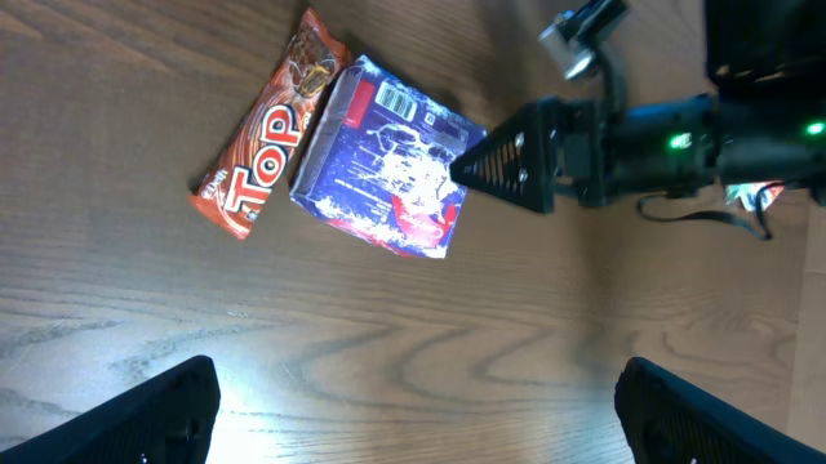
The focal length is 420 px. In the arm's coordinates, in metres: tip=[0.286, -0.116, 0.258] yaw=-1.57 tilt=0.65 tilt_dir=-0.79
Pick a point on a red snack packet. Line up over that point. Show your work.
Red snack packet: pixel (230, 195)
Where the gripper would land: (252, 269)
Gap right in the image ≈ -0.019 m
Gap up in the image ≈ 0.057 m
Image right, in the arm's axes = (cos(yaw), sin(yaw)) = (cos(-1.57), sin(-1.57)) = (0.001, -1.000)
Image up, in the arm's axes = (-sin(yaw), cos(yaw)) = (1.000, 0.001)
Move = gap right × image right + gap up × image up = -0.019 × (0.001, -1.000) + 0.057 × (1.000, 0.001) = (0.057, 0.019) m
New position = tip + move = (0.286, -0.116) + (0.057, 0.019) = (0.343, -0.097) m
Length of the move = √(0.057² + 0.019²) = 0.060 m
Lined up already (within 0.02 m)? 0.060 ≥ 0.02, so no
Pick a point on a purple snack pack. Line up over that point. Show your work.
Purple snack pack: pixel (374, 186)
Where the gripper would land: (252, 269)
Gap right in the image ≈ 0.078 m
Gap up in the image ≈ 0.065 m
Image right, in the arm's axes = (cos(yaw), sin(yaw)) = (cos(-1.57), sin(-1.57)) = (0.001, -1.000)
Image up, in the arm's axes = (-sin(yaw), cos(yaw)) = (1.000, 0.001)
Move = gap right × image right + gap up × image up = 0.078 × (0.001, -1.000) + 0.065 × (1.000, 0.001) = (0.065, -0.078) m
New position = tip + move = (0.286, -0.116) + (0.065, -0.078) = (0.351, -0.194) m
Length of the move = √(0.065² + (-0.078)²) = 0.102 m
Lined up already (within 0.02 m)? 0.102 ≥ 0.02, so no
